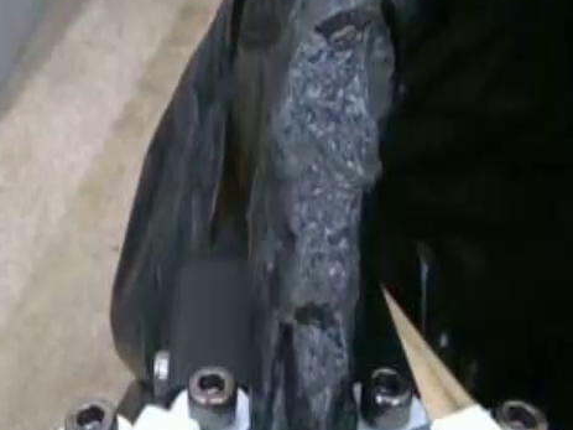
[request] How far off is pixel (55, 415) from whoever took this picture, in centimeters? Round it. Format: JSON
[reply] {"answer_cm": 50}
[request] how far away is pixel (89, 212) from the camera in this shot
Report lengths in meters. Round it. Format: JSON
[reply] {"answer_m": 0.63}
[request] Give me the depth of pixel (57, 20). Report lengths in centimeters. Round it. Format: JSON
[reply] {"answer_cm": 80}
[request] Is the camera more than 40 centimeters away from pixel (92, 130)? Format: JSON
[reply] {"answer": true}
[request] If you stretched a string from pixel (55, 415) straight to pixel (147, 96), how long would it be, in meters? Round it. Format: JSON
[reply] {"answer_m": 0.34}
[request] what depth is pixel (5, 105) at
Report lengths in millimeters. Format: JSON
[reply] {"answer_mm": 697}
